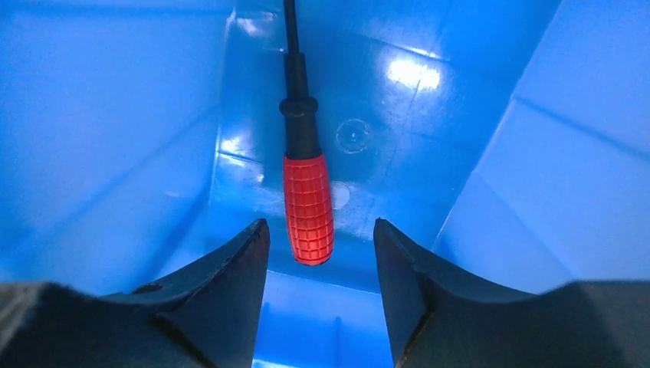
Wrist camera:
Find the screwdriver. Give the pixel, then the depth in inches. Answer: (308, 207), 6.2 inches
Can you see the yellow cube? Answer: no
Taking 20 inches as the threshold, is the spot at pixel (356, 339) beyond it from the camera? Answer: no
